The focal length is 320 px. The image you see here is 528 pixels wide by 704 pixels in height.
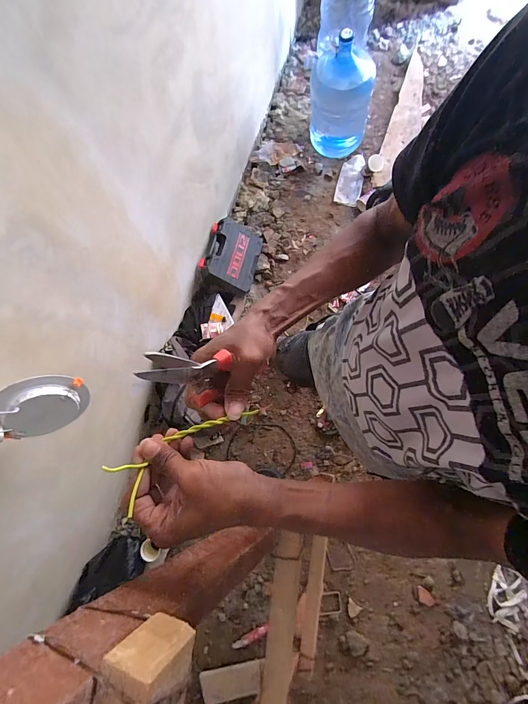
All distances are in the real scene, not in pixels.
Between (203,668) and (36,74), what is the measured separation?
1.74 meters

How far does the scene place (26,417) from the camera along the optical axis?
633 mm

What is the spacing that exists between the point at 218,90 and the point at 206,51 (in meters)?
0.12

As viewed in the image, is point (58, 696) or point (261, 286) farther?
point (261, 286)

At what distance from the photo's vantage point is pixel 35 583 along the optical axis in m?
0.96

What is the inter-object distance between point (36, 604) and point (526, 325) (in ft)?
4.49

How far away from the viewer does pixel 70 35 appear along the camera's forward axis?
1.844 feet

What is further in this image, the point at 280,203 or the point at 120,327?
the point at 280,203

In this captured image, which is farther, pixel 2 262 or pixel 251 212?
pixel 251 212

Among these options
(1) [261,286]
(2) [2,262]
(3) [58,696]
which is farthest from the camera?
(1) [261,286]

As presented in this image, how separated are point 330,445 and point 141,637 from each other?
1.20 meters

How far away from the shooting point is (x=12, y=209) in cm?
55.6

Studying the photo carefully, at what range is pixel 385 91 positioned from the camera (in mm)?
1576

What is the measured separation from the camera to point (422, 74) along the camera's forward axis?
60.84 inches

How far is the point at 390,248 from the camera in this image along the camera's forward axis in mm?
413

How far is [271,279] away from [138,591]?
1330mm

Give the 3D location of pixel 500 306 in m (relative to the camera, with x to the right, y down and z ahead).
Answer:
(0.149, -0.029, 0.203)

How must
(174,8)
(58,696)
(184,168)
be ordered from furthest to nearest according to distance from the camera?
1. (184,168)
2. (174,8)
3. (58,696)

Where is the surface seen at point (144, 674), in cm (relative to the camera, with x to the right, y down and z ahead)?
(-6.8, 18.4, 18.9)

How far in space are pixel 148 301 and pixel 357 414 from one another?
821 millimetres

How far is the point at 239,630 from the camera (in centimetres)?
122.0

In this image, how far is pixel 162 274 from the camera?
1120mm

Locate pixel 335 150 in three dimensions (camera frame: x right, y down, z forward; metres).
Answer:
(0.350, -0.983, 1.558)
